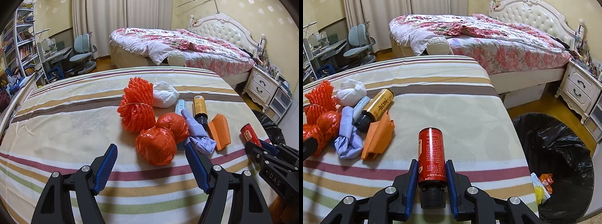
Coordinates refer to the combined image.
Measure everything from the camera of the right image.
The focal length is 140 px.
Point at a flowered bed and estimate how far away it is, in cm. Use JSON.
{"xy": [477, 36], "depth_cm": 56.1}
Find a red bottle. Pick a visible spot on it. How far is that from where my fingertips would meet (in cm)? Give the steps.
Where the fingertips would meet: at (433, 168), depth ~ 12.9 cm
Red bottle: at (431, 155), depth ~ 11.2 cm
Ahead = object depth - fingertip depth = 11.2 - 12.9 = -1.7 cm
Right of the fingertips ~ -0.2 cm
Down from the fingertips ~ -1.6 cm
Straight-line distance = sqrt(ahead**2 + right**2 + down**2) = sqrt((-1.7)**2 + (-0.2)**2 + (-1.6)**2) = 2.3 cm
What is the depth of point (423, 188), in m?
0.105
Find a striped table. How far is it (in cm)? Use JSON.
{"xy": [455, 110], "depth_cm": 18.3}
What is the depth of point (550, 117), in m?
0.258
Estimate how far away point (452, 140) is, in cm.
15.1
